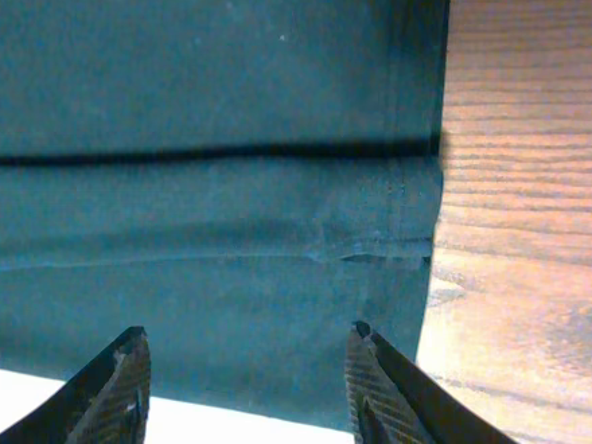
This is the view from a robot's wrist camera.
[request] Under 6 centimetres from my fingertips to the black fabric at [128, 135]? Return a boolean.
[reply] False
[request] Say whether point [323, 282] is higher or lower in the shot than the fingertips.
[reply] Higher
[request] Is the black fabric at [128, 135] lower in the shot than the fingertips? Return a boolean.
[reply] False
